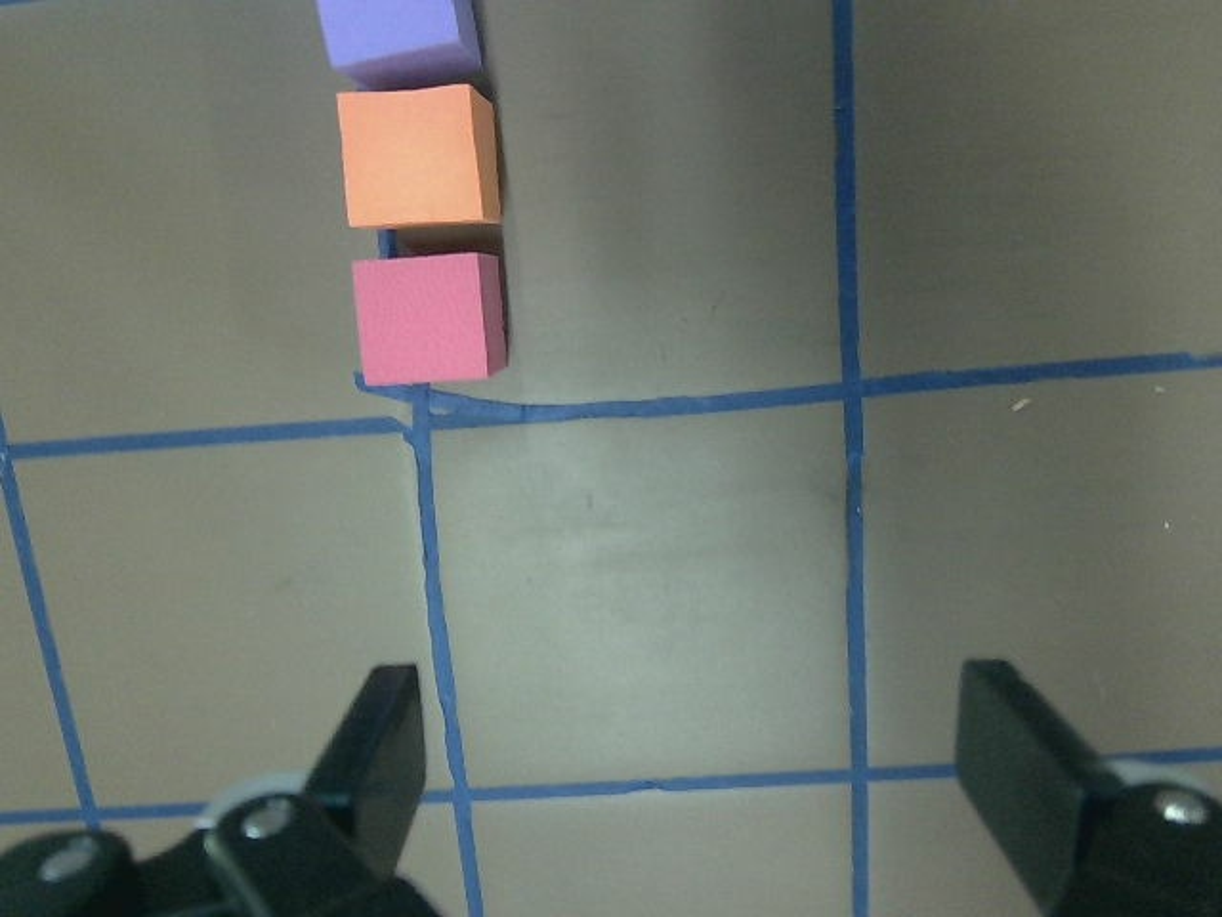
Question: Measure the width of the orange block from the image. Use cm.
Answer: about 7.1 cm

Question: For this image, determine the depth of the orange block. Use cm.
Answer: about 41.7 cm

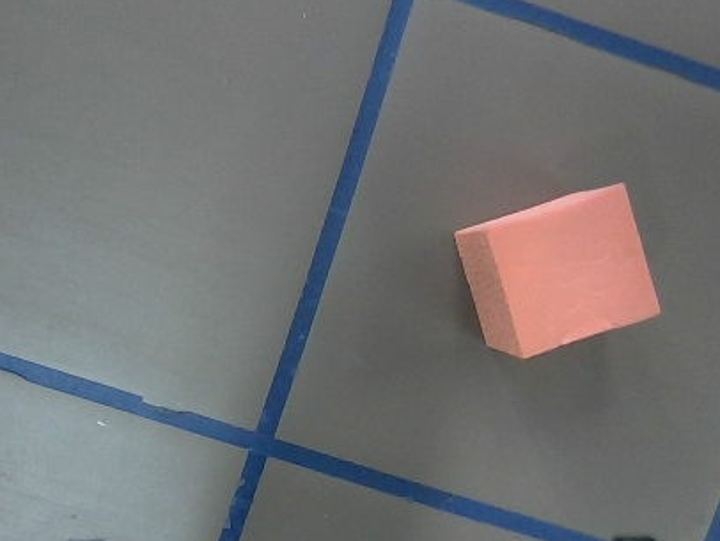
Question: For this image, determine the depth of the orange block. Use cm.
Answer: about 35.5 cm

